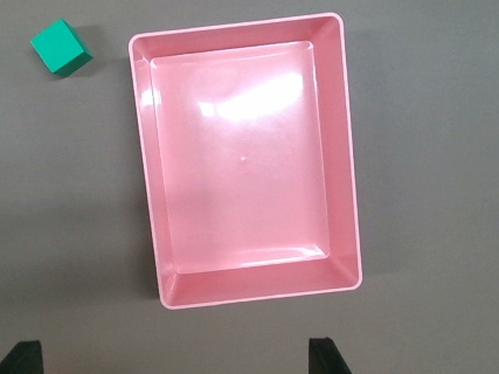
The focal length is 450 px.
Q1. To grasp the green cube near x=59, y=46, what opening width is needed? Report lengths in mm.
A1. 52 millimetres.

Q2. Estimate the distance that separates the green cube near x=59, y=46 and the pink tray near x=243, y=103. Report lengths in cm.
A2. 24.1 centimetres.

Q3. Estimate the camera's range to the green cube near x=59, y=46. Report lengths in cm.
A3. 54.5 centimetres.

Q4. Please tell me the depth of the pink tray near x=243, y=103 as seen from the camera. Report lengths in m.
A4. 0.598 metres.

